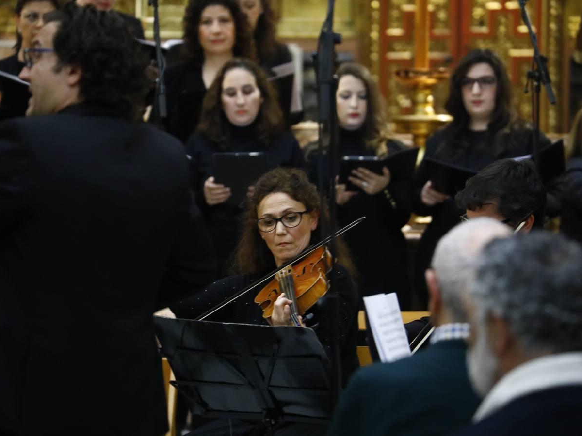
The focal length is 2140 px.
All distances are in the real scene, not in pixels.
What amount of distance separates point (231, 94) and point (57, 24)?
5535 mm

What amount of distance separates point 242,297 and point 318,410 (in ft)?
3.77

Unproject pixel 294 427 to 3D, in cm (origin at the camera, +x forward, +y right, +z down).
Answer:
(679, 1, 66)

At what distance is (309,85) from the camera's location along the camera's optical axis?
15.5m

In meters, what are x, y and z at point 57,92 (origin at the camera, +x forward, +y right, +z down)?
(4.66, -0.51, -0.27)

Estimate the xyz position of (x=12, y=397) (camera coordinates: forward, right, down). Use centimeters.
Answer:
(440, -57, 37)

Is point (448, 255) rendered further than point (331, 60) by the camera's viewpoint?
No

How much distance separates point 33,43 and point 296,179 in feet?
7.89

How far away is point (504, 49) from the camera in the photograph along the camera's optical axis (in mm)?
16032

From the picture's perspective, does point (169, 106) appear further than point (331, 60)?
Yes

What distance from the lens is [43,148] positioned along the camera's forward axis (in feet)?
14.4

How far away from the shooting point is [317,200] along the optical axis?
25.1 ft

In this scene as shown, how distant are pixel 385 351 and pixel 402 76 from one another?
760 cm

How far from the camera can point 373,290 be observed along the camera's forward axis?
32.6ft

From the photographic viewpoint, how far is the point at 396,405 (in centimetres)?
382

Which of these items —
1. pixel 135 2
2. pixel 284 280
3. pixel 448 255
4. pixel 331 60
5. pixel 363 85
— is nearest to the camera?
pixel 448 255

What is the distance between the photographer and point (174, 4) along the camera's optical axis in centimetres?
1600

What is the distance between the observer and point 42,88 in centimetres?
468

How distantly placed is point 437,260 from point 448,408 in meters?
0.27

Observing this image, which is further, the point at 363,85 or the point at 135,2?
the point at 135,2

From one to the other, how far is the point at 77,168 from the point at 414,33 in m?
10.3

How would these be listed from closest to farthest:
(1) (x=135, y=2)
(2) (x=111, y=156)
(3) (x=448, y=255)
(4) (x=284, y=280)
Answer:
(3) (x=448, y=255), (2) (x=111, y=156), (4) (x=284, y=280), (1) (x=135, y=2)

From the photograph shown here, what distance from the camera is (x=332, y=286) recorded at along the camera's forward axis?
5.23 meters
